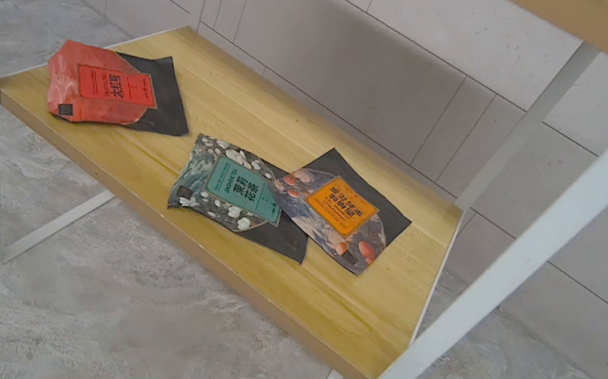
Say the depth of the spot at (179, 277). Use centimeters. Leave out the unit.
44.2
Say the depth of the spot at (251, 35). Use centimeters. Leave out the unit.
67.3
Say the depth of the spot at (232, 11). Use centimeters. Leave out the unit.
67.3
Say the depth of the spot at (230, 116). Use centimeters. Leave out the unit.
36.3
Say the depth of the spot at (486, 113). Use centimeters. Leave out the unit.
55.9
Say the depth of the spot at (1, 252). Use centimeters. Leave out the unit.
38.3
